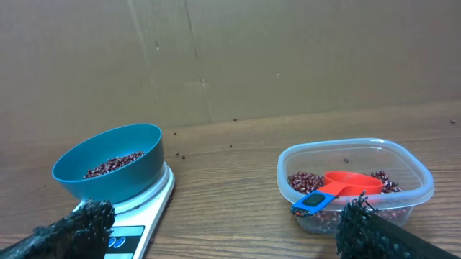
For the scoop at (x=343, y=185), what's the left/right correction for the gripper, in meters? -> Right 0.125m.
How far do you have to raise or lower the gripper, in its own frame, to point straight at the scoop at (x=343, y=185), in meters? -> Down 0.092m.
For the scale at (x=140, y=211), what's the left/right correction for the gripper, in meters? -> Left 0.132m.
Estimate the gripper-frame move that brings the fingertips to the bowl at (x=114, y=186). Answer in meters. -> Left 0.157m, down 0.133m, forward 0.182m.
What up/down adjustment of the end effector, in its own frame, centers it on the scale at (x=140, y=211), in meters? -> Down 0.184m.
